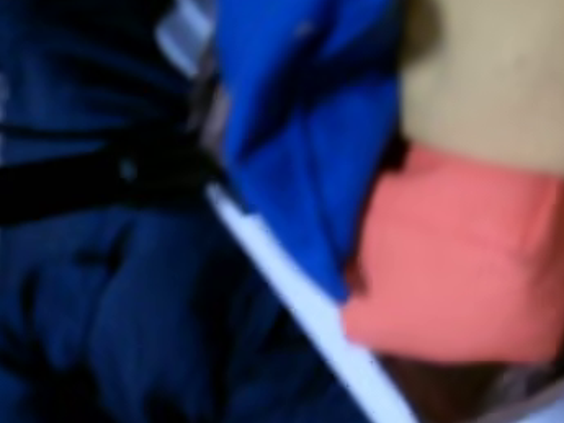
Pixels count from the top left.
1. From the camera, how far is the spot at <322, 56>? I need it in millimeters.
115
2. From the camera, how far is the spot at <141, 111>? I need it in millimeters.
669
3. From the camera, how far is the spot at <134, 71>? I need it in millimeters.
707
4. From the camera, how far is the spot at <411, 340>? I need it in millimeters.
138
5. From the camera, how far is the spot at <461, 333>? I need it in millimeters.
125
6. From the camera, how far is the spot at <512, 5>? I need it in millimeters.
103
